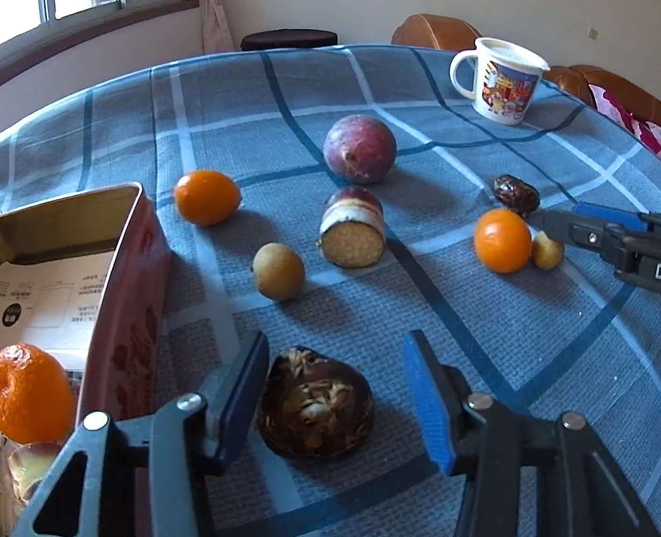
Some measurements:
Measured from the camera, the farther of the cut chunk at (352, 232) and the purple round fruit at (360, 148) is the purple round fruit.
Of the open tin box at (128, 230) and the dark brown wrinkled fruit at (314, 409), the more remote from the camera is the open tin box.
Looking at the spot at (171, 426) and the spot at (103, 219), the camera sits closer to the spot at (171, 426).
The Euclidean distance from the cut chunk at (352, 232) to the spot at (370, 29) measures ninety-six inches.
